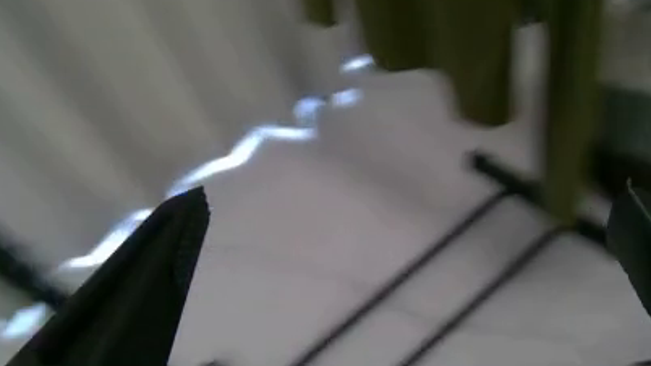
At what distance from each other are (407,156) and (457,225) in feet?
0.828

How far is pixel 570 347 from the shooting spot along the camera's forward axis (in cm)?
86.3

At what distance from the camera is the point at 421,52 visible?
2.190ft

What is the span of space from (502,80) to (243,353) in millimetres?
732

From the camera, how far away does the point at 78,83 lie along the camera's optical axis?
3.743ft

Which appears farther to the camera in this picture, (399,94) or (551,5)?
(399,94)

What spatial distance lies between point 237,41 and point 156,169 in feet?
1.216

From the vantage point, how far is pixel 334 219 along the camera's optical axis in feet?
3.974

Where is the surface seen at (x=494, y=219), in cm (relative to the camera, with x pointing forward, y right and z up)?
(107.8, 35.6, -7.6)

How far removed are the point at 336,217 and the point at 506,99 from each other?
635mm

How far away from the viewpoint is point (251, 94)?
1.394 meters

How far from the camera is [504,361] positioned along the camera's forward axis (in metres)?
0.879

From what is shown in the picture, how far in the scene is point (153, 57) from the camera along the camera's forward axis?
3.935 feet

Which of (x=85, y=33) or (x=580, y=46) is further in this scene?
(x=85, y=33)

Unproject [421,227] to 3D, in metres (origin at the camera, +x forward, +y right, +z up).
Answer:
(1.122, 0.210, -0.097)

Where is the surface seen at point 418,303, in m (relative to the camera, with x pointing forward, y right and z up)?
(1.003, 0.183, -0.235)

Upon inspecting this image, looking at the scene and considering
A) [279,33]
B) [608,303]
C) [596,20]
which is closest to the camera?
[596,20]

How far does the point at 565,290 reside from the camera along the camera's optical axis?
3.059 ft

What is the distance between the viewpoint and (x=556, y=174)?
0.611 m

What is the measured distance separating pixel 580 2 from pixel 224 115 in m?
1.026

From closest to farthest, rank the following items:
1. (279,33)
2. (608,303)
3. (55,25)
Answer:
1. (608,303)
2. (55,25)
3. (279,33)

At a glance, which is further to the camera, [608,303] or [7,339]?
[7,339]

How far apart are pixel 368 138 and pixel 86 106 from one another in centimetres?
64.7
